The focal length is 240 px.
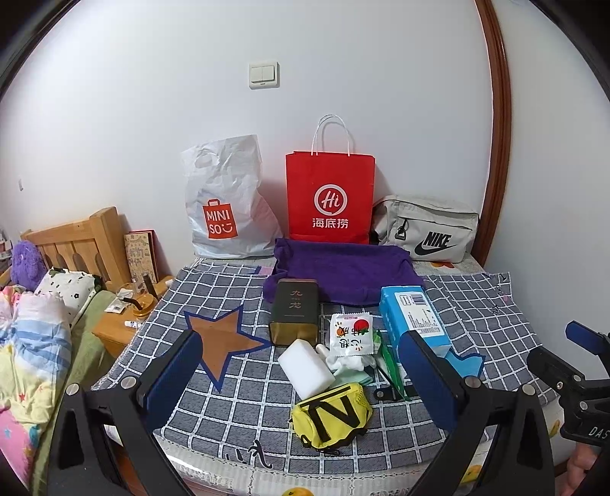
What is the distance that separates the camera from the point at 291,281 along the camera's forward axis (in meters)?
0.450

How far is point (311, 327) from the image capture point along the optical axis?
35.9 cm

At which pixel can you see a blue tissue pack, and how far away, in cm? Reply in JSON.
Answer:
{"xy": [413, 316], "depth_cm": 36.1}

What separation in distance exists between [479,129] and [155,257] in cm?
132.5

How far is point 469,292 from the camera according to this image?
49.8 cm

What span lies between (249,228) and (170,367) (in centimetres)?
51.0

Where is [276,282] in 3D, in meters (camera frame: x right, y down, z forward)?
(-0.052, 0.037, 0.483)

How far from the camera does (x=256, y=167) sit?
510 millimetres

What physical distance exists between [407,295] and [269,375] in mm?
285

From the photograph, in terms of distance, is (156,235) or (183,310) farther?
(156,235)

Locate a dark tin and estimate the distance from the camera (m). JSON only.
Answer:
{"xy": [294, 311], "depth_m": 0.375}

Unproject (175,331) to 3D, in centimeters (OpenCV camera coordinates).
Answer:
(-24.3, 12.8, 39.4)

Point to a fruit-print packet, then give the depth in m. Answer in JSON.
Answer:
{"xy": [350, 334], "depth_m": 0.317}

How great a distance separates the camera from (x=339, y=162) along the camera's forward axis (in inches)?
21.13

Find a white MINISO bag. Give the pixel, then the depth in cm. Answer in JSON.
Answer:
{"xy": [225, 206], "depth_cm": 52.0}

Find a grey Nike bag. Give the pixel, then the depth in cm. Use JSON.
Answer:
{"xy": [426, 228], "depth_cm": 58.4}

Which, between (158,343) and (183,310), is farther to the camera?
(183,310)

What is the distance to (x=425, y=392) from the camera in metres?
0.076

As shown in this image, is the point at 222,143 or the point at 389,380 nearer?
the point at 389,380

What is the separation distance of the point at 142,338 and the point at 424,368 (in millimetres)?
469

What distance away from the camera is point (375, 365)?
316mm

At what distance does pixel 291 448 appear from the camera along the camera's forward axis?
23.2cm

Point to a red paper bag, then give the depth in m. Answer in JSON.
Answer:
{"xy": [329, 198], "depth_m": 0.586}
